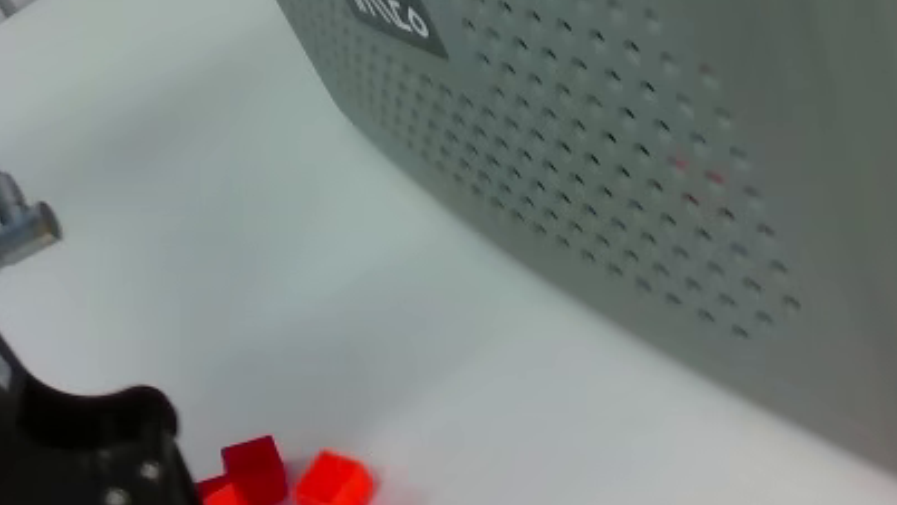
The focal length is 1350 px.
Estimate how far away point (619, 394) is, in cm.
36.2
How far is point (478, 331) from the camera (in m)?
0.404
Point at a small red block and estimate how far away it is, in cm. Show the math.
Position in the image: (333, 492)
Edges: (307, 474), (367, 504)
Apparent span = sqrt((367 - 307)^2 + (504 - 474)^2) = 67 px
Real span: about 1.8 cm
Distance = focal length * real span / apparent span = 1350 * 1.8 / 67 = 36.3 cm
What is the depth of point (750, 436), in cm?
33.3
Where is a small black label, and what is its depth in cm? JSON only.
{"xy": [382, 3], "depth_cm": 35.8}
